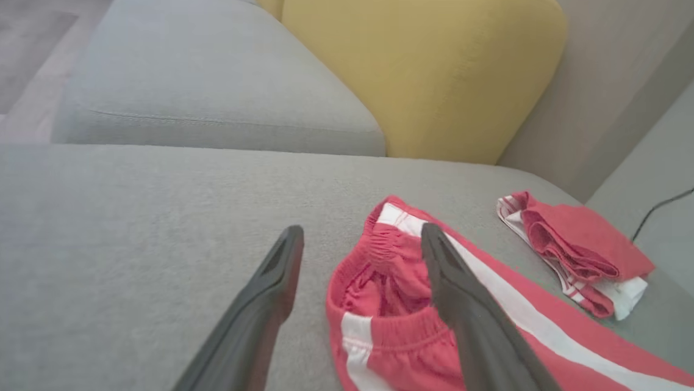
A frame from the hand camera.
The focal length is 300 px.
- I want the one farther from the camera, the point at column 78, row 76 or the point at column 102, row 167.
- the point at column 78, row 76
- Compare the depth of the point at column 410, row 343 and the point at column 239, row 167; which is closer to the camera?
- the point at column 410, row 343
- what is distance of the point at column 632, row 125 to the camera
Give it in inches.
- 24.1 in
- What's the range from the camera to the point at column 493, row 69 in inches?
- 22.0 in
